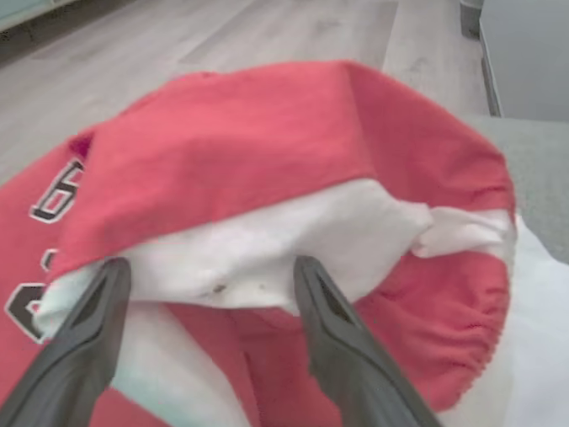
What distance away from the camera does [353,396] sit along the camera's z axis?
74mm

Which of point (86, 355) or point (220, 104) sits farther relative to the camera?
point (220, 104)

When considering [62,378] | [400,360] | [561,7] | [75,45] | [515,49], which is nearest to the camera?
[62,378]

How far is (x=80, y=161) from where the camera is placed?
0.399ft

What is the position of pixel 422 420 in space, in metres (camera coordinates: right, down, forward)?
(0.021, 0.032, 0.064)

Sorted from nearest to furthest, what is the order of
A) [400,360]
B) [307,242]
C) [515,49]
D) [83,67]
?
1. [307,242]
2. [400,360]
3. [515,49]
4. [83,67]

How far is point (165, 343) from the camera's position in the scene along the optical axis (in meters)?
0.10

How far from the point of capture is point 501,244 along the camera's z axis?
13.0 centimetres

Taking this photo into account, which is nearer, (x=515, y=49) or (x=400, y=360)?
(x=400, y=360)

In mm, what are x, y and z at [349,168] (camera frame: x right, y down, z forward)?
(15, -10, 99)

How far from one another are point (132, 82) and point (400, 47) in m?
0.96

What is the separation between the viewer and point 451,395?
11.4 cm

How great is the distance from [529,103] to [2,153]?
47.88 inches

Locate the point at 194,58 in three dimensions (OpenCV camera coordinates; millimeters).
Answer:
(-349, -599, 1585)

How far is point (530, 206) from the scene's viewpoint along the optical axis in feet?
0.77

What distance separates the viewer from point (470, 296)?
0.410ft

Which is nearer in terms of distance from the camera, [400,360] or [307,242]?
[307,242]

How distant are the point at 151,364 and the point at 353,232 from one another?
0.06 metres

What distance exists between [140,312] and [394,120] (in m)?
0.09

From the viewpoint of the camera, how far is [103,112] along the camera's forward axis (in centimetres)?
123.6

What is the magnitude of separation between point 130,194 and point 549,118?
676 mm

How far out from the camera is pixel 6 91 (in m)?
1.42

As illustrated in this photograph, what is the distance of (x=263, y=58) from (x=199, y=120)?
5.053 feet
